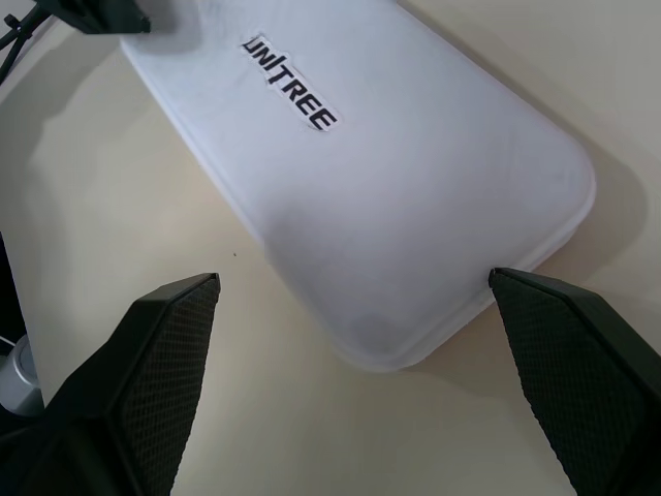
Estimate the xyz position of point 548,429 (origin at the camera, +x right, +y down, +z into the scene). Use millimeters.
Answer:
(42, 34, 75)

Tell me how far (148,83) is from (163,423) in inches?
5.80

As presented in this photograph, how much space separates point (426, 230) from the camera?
0.344 ft

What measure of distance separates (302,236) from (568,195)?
0.070 metres

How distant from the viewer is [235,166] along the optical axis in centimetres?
13.6

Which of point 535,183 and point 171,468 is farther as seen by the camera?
point 535,183

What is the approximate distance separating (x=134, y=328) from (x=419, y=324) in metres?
0.064

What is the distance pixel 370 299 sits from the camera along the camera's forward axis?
0.103 metres

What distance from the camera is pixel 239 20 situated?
15.9cm

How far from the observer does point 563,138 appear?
11.0 centimetres

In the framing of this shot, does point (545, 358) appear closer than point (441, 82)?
Yes

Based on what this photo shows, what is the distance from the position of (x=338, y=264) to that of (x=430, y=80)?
0.067 metres

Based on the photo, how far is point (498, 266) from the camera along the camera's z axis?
99 mm

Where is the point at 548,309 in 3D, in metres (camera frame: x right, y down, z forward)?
(0.042, 0.012, 0.077)

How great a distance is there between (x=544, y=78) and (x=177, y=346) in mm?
137

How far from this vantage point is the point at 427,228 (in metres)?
0.105

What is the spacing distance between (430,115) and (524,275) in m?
0.056

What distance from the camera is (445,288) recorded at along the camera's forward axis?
0.328 ft

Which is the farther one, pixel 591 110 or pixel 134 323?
pixel 591 110

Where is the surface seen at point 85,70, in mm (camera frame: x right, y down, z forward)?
(-162, -120, 273)

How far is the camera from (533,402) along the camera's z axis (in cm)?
8.1
